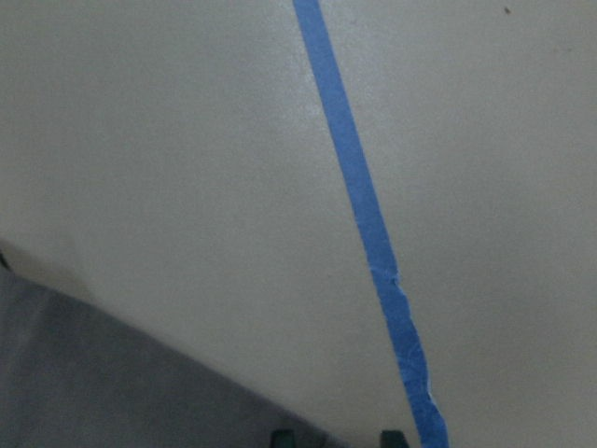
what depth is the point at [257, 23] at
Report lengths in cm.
18cm
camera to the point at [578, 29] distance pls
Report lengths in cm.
17cm
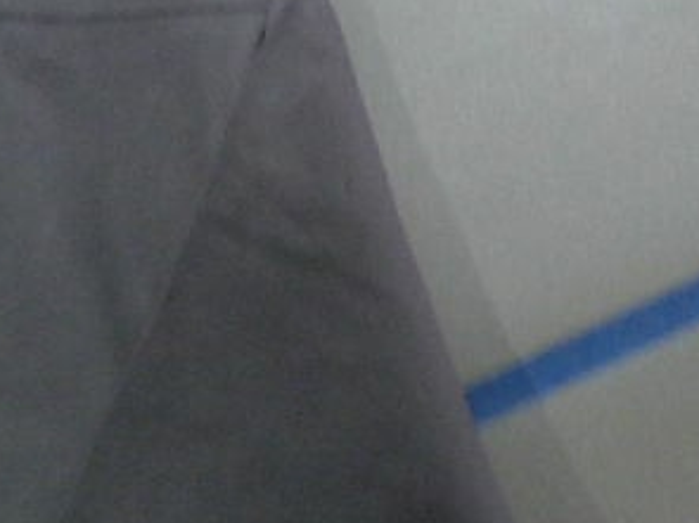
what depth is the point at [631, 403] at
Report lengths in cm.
26cm
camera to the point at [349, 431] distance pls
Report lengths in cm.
27cm
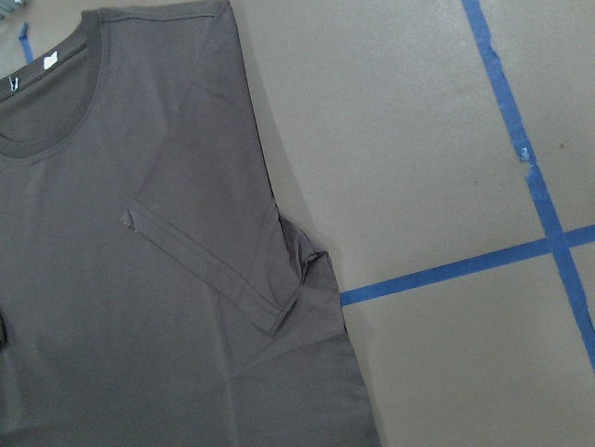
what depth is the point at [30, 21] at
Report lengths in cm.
44cm
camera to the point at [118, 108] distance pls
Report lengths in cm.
39cm
